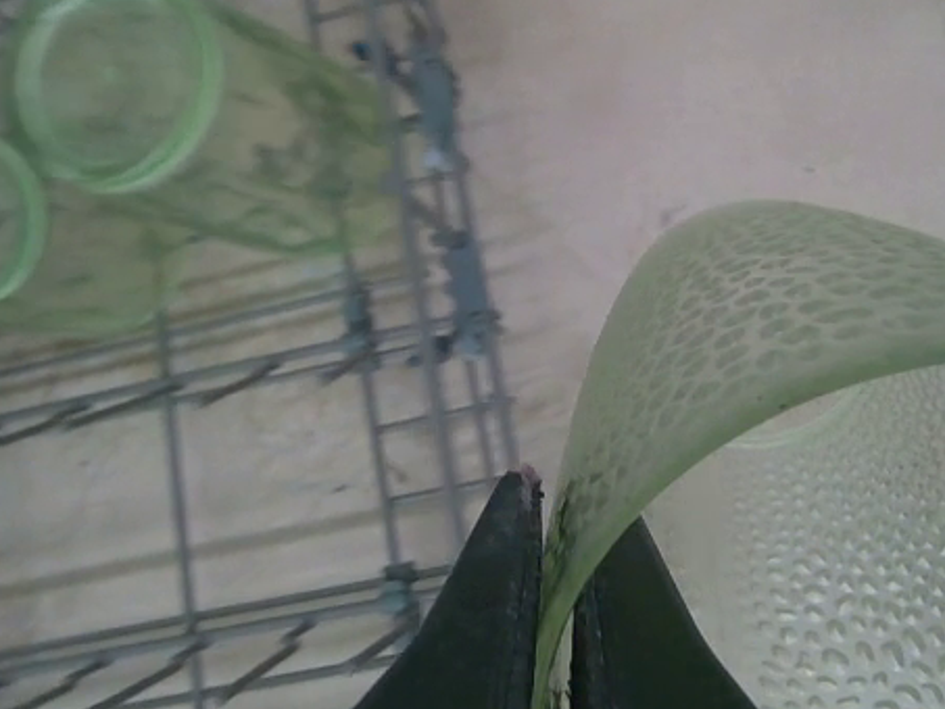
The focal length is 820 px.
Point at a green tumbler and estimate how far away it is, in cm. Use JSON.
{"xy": [151, 96], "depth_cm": 21.2}
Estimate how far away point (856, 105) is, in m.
0.36
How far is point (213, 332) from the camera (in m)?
0.39
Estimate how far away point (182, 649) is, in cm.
35.9
